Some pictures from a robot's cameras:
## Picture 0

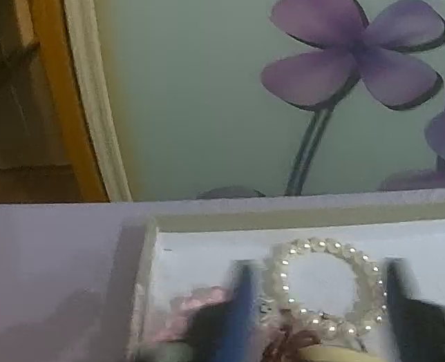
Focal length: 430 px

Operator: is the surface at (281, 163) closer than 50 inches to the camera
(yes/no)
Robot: yes
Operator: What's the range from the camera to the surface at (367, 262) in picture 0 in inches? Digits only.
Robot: 9.5
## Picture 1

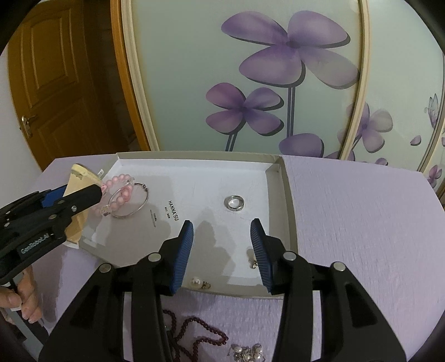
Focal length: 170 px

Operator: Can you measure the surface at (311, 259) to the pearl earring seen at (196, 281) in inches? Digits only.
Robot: 4.7
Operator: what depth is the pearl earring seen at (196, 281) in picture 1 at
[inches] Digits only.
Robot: 5.3
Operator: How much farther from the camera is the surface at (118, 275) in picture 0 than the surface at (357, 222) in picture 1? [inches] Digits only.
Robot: 3.2
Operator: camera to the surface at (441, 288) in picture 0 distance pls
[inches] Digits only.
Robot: 8.8
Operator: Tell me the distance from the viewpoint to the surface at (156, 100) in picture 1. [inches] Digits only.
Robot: 22.4
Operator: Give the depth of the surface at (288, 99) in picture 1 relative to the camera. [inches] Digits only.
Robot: 19.9
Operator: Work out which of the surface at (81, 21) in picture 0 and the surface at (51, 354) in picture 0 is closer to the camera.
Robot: surface at (51, 354) in picture 0
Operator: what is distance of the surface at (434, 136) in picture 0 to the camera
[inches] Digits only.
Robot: 25.8
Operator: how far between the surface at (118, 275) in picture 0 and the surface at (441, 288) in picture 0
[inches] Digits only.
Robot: 7.7
